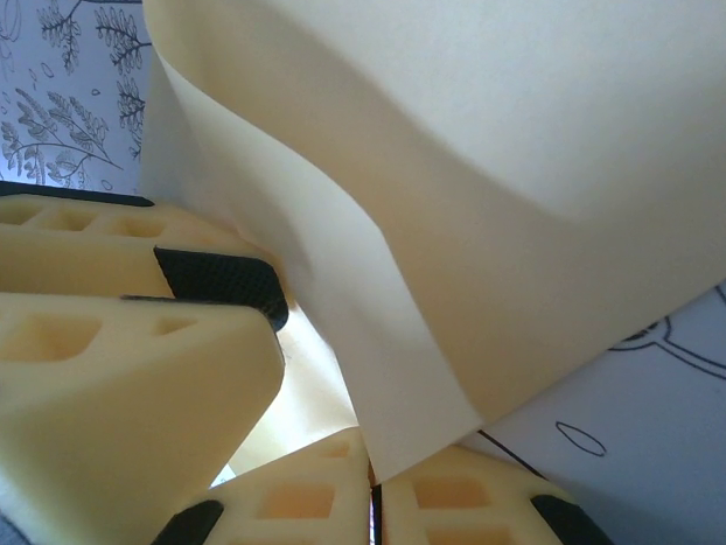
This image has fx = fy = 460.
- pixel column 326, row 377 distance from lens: 91 mm
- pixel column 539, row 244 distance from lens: 55 mm
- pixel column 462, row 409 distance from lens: 70 mm
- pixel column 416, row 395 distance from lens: 71 mm
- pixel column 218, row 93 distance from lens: 81 mm
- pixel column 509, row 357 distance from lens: 63 mm
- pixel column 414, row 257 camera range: 66 mm
